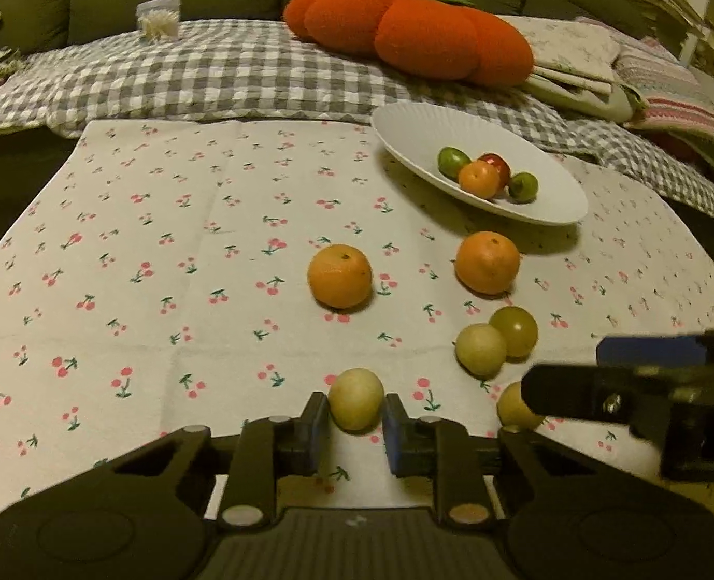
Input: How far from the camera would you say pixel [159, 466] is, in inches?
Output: It's 3.0 inches away.
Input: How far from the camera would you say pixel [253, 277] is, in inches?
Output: It's 8.7 inches away.
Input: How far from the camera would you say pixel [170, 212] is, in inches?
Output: It's 10.0 inches away.
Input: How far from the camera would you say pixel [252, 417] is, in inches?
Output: It's 6.3 inches away.
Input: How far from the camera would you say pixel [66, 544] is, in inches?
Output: It's 1.5 inches away.
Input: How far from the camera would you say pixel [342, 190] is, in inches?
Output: It's 11.8 inches away.
